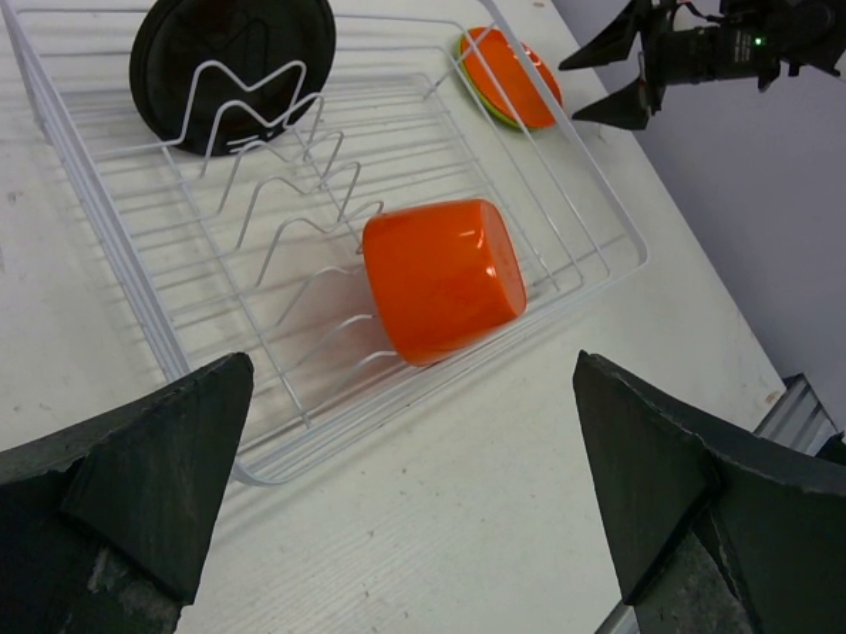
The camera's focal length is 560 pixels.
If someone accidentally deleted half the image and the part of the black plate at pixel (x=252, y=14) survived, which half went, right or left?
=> right
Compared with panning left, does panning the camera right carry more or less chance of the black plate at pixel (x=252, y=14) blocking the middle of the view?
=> less
